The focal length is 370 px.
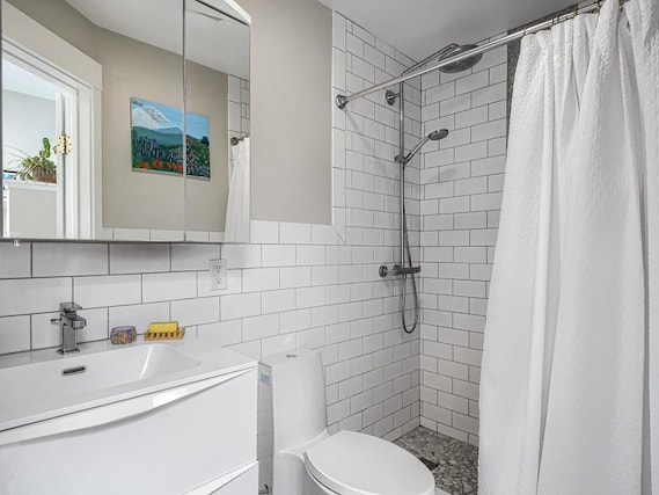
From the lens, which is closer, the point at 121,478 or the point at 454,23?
the point at 121,478

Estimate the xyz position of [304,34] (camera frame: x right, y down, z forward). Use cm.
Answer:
(-13, -108, 186)

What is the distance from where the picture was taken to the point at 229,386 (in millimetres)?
996

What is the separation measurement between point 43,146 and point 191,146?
46cm

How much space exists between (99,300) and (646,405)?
1.75 metres

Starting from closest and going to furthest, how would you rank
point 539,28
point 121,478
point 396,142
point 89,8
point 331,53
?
point 121,478, point 89,8, point 539,28, point 331,53, point 396,142

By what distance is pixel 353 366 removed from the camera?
213 centimetres

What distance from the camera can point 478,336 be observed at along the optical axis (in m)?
2.35

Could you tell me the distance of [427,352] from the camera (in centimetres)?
260

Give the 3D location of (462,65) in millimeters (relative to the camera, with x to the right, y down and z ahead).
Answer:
(683, -937, 1928)

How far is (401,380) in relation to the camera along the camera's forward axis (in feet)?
8.09

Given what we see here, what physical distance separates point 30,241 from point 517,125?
1.62 meters

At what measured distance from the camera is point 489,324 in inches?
55.9

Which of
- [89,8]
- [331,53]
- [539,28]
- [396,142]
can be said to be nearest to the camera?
[89,8]

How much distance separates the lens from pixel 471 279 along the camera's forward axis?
2.40 metres

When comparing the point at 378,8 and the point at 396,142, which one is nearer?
the point at 378,8

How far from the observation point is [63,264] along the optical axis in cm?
110

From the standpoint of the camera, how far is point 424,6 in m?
2.05

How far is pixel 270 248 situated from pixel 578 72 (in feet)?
4.37

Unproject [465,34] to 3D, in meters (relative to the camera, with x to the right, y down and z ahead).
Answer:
(0.84, -1.33, 2.33)

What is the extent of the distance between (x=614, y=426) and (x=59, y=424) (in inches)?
59.6

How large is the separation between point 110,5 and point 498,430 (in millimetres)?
1943
